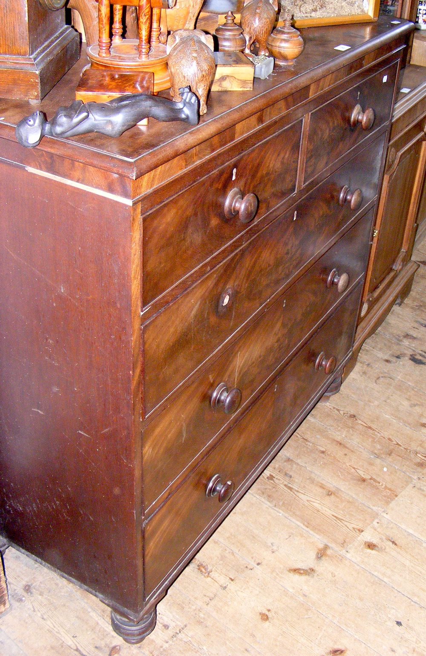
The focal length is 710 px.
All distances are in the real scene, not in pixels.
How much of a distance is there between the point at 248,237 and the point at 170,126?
1.17 ft

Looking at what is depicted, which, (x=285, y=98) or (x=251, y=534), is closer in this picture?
(x=285, y=98)

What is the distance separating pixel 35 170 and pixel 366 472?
1432 millimetres

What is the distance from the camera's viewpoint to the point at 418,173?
2.56 meters

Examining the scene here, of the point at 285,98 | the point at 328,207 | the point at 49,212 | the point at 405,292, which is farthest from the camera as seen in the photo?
the point at 405,292

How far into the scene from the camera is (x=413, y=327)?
108 inches

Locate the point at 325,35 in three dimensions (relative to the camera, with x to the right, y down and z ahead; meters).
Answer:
(0.25, -0.66, 1.61)

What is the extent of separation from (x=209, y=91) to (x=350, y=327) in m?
1.17

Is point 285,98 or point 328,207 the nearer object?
point 285,98

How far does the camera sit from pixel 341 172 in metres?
1.73

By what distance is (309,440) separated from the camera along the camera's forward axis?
2193 mm

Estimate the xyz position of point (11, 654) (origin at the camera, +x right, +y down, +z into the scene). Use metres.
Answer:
(-0.44, 0.72, 1.56)

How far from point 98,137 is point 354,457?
1442 millimetres

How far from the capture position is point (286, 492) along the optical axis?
79.4 inches

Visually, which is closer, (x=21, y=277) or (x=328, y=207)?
(x=21, y=277)

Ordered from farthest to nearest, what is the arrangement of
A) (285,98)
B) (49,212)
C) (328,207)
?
(328,207) > (285,98) > (49,212)

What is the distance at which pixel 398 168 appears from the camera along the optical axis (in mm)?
2301

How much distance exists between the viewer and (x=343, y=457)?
214 cm

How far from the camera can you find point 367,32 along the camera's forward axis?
1.66m

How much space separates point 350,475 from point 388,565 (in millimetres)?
315

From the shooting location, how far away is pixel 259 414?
1720mm

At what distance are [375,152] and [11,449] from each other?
3.97ft

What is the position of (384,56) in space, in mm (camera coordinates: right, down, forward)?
(411, -654, 1707)
